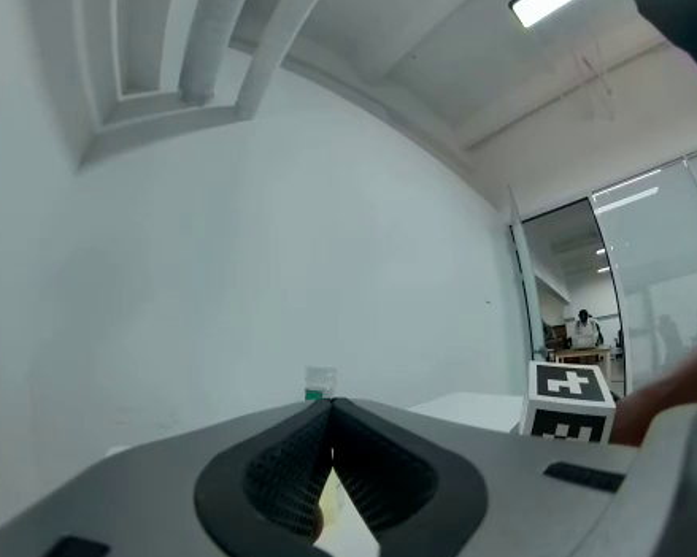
point (523, 278) further than 3.7 meters from cam
Answer in JSON. -> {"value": false}
Tell me the distance from the camera to point (537, 153). Use m. Answer in JSON. -> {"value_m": 2.21}
please estimate depth for point (505, 165)
Use m. Answer in JSON. -> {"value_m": 2.53}
For the log: distance between point (537, 153) and point (523, 278) in m? Answer in JSON. -> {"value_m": 1.46}
Which of point (124, 235) and point (489, 327) is the camera farther from? Answer in JSON. -> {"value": "point (489, 327)"}
Is point (365, 300) nearer than 0.4 meters to the camera or not? Answer in JSON. -> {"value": false}
